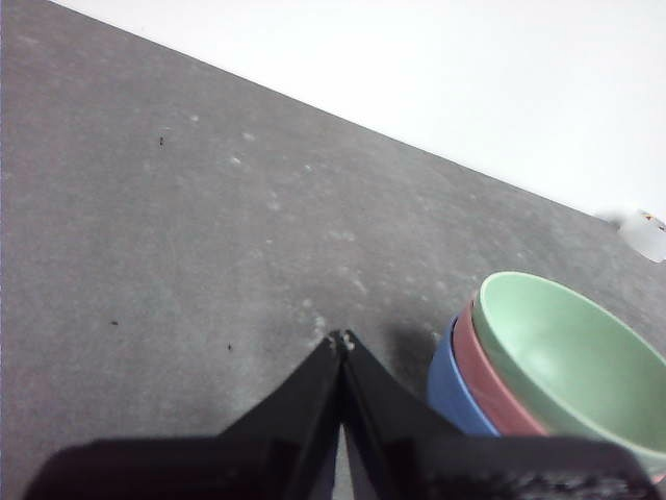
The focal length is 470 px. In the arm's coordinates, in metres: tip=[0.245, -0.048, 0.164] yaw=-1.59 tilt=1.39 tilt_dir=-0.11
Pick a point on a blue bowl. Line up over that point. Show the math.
Blue bowl: pixel (455, 391)
Where the gripper would land: below the picture
Offset right in the picture ≈ 0.123 m
Offset up in the picture ≈ 0.104 m
Picture right, in the arm's axes = (cos(yaw), sin(yaw)) = (cos(-1.59), sin(-1.59)) = (-0.019, -1.000)
Picture up, in the arm's axes = (-sin(yaw), cos(yaw)) = (1.000, -0.019)
Move = offset right × picture right + offset up × picture up = 0.123 × (-0.019, -1.000) + 0.104 × (1.000, -0.019) = (0.102, -0.125) m
Goal = tip + move = (0.245, -0.048) + (0.102, -0.125) = (0.347, -0.173) m
Length of the move = √(0.102² + (-0.125)²) = 0.161 m
Lined up before moving (within 0.02 m)? 0.161 ≥ 0.02, so no
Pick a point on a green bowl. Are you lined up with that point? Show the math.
Green bowl: pixel (567, 359)
Where the gripper would land: below the picture
Offset right in the picture ≈ 0.239 m
Offset up in the picture ≈ 0.174 m
Picture right, in the arm's axes = (cos(yaw), sin(yaw)) = (cos(-1.59), sin(-1.59)) = (-0.019, -1.000)
Picture up, in the arm's axes = (-sin(yaw), cos(yaw)) = (1.000, -0.019)
Move = offset right × picture right + offset up × picture up = 0.239 × (-0.019, -1.000) + 0.174 × (1.000, -0.019) = (0.169, -0.242) m
Goal = tip + move = (0.245, -0.048) + (0.169, -0.242) = (0.414, -0.290) m
Length of the move = √(0.169² + (-0.242)²) = 0.295 m
Lined up (within 0.02 m)? 0.295 ≥ 0.02, so no
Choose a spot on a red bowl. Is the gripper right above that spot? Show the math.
Red bowl: pixel (489, 389)
Where the gripper would land: below the picture
Offset right in the picture ≈ 0.126 m
Offset up in the picture ≈ 0.087 m
Picture right, in the arm's axes = (cos(yaw), sin(yaw)) = (cos(-1.59), sin(-1.59)) = (-0.019, -1.000)
Picture up, in the arm's axes = (-sin(yaw), cos(yaw)) = (1.000, -0.019)
Move = offset right × picture right + offset up × picture up = 0.126 × (-0.019, -1.000) + 0.087 × (1.000, -0.019) = (0.085, -0.128) m
Goal = tip + move = (0.245, -0.048) + (0.085, -0.128) = (0.330, -0.176) m
Length of the move = √(0.085² + (-0.128)²) = 0.154 m
Lined up (within 0.02 m)? 0.154 ≥ 0.02, so no
